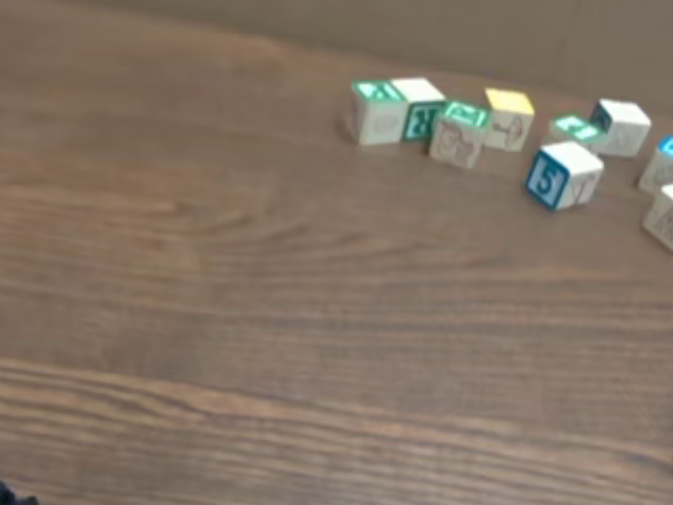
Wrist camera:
If the teal-faced cube at <461, 123> drifted to the left in the image and the small cube at <564, 173> didn't move, would the two get closer horizontally?
Answer:
No.
If this photo were printed on thin paper and held up to a light, would the small cube at <564, 173> look to the right or left of the teal-faced cube at <461, 123> when seen from the front?
Answer:
Right.
